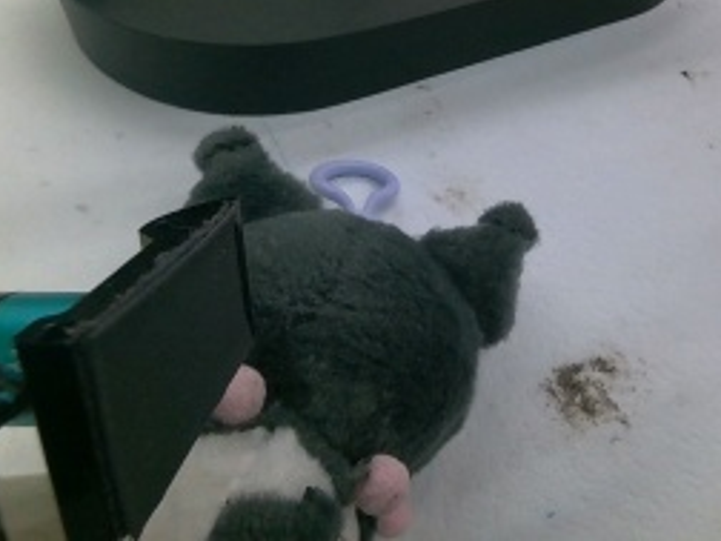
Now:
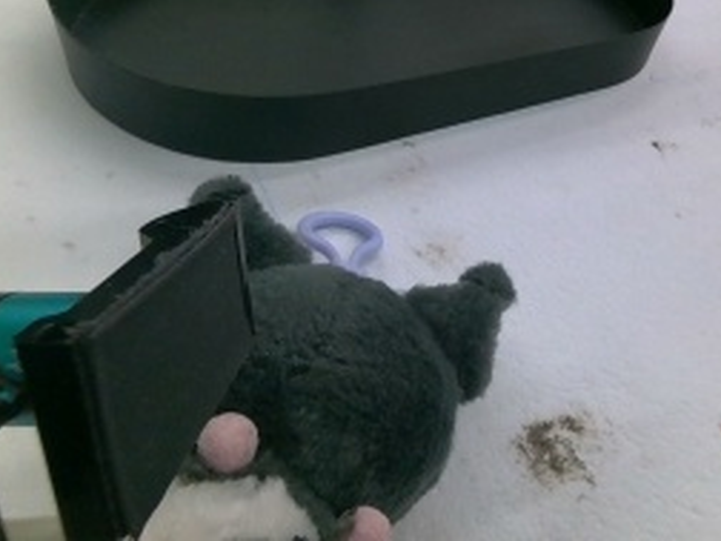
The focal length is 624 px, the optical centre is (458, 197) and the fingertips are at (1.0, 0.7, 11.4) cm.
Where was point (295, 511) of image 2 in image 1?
[307, 461]
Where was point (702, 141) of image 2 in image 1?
out of view
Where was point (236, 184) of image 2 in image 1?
[239, 137]
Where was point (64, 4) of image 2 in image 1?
out of view
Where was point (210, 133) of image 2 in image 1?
[218, 87]
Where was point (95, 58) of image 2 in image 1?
[98, 18]
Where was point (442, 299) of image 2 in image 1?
[459, 241]
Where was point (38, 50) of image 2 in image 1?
[41, 13]
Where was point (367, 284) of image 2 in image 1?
[378, 229]
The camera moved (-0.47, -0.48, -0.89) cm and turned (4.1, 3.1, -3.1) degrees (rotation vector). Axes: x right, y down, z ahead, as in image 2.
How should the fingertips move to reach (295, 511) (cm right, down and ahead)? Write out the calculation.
In image 1: (307, 461)
Lens distortion: small
Without the rotation = (307, 461) rotated by (-4.1, -3.1, 3.1) degrees = (249, 510)
Shift in x = 249 - 295 = -46 px
Pixels from centre = 249 - 458 = -209 px
Depth = (focal length * move right - pixels from centre * move ahead) / shift = (624 * (-0.47) - (-209) * (-0.89)) / (-46) = (-293.28 - 186.01) / (-46) = -479.29 / (-46) = 10.4 cm
Right of the camera = (x - centre x) * depth / focal length = (295 - 458) * 10.4 / 624 = -2.7 cm
Down from the camera = (y - centre y) * depth / focal length = (511 - 197) * 10.4 / 624 = 5.2 cm
From the fingertips = (right, down, depth) - fingertips = (-2.7, 5.2, 10.4) - (1.0, 0.7, 11.4) = (-3.7, 4.5, -1.0) cm
Would closing now pinch that exact spot? no
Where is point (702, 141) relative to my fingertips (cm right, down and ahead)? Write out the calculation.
In image 1: out of view, so can't triangulate
Depth: about 29.5 cm
Right of the camera = (x - centre x) * depth / focal length = (702 - 458) * 29.5 / 624 = 11.5 cm
Down from the camera = (y - centre y) * depth / focal length = (141 - 197) * 29.5 / 624 = -2.6 cm
From the fingertips = (right, down, depth) - fingertips = (11.5, -2.6, 29.5) - (1.0, 0.7, 11.4) = (10.5, -3.3, 18.1) cm
Would closing now pinch that exact spot? no
